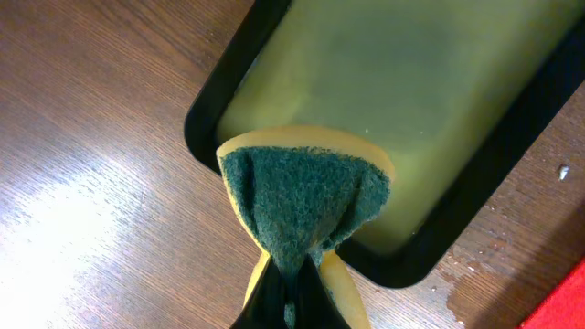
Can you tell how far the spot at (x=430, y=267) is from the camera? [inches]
7.4 in

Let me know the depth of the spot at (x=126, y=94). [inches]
9.8 in

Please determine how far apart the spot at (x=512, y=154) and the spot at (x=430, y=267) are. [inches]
3.4 in

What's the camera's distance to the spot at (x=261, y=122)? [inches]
9.1 in

